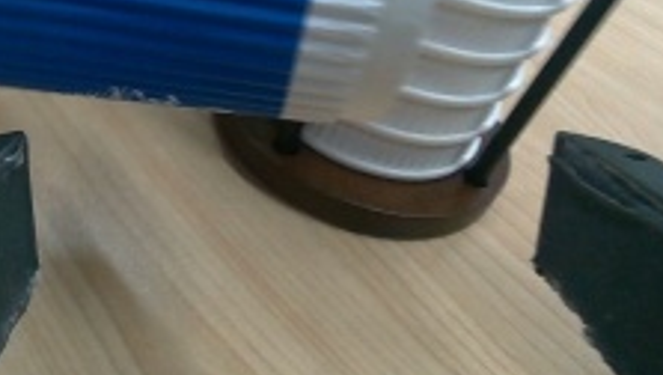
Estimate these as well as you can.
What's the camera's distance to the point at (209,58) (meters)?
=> About 0.089 m.
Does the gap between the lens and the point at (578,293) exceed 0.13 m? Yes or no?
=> No
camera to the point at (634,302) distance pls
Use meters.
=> The point at (634,302) sits about 0.084 m away.
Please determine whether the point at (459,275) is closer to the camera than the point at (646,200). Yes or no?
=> No
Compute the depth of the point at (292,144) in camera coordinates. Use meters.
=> About 0.196 m.
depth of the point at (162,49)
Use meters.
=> Roughly 0.087 m.
